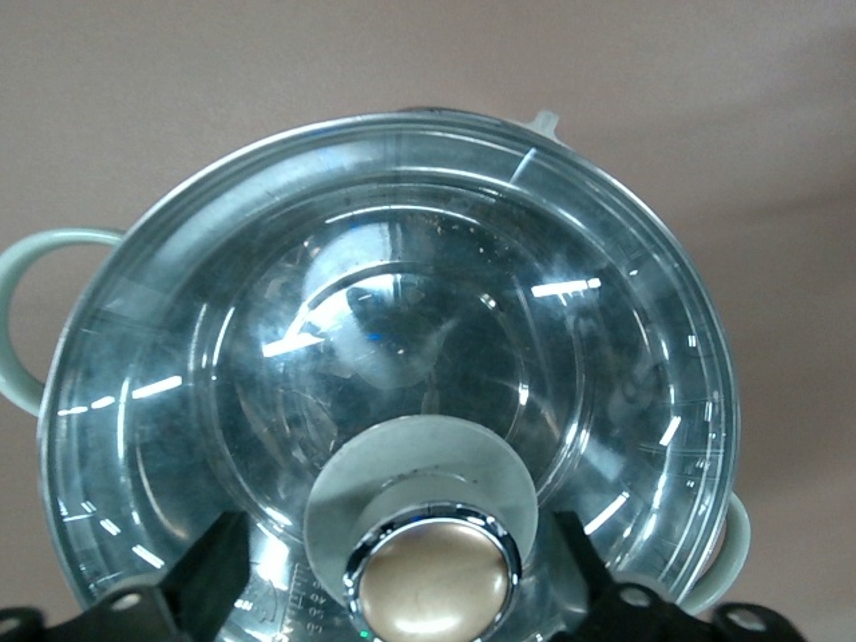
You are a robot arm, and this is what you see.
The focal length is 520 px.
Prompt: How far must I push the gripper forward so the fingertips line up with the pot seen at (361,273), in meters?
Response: Something like 0.060 m.

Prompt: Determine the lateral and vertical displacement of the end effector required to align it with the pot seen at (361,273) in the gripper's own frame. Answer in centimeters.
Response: Move 1.9 cm to the left and 8.0 cm up.

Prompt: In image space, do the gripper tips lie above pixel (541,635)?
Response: Yes.

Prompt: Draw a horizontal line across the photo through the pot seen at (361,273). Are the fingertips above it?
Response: No.

